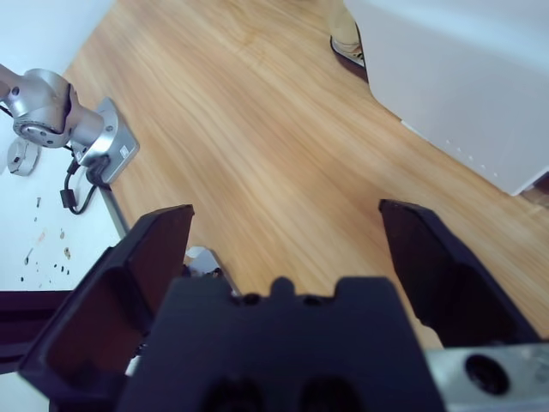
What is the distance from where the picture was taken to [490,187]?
230 millimetres

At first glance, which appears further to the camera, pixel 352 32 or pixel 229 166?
pixel 229 166

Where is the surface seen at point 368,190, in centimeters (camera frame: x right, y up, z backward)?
(9.4, 2.9, -27.5)

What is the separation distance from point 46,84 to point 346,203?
490 mm

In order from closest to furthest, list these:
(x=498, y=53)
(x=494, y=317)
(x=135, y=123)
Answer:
(x=494, y=317), (x=498, y=53), (x=135, y=123)

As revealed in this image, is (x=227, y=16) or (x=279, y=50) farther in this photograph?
(x=227, y=16)

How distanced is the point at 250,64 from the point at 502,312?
1.396 feet

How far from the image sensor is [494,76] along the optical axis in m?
0.14

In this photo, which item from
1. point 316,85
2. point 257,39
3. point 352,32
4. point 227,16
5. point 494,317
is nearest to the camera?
point 494,317

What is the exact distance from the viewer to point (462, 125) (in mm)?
199

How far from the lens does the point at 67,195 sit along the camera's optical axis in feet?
1.63

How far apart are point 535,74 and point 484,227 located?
14.5 centimetres

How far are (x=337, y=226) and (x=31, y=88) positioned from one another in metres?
0.49

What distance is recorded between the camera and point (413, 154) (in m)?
0.26

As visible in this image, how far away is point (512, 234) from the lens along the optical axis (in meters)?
0.22

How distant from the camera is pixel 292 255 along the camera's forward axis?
0.30 m

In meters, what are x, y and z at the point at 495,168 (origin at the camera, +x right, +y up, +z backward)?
(0.177, 0.041, -0.208)

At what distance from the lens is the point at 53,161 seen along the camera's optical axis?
1.957ft

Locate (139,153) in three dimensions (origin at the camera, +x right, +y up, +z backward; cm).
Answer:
(-25.6, 11.7, -45.9)

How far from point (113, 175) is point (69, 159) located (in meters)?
0.21

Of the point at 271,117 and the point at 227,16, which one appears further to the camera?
the point at 227,16

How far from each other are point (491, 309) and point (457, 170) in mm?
224

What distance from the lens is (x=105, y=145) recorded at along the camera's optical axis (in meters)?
0.47
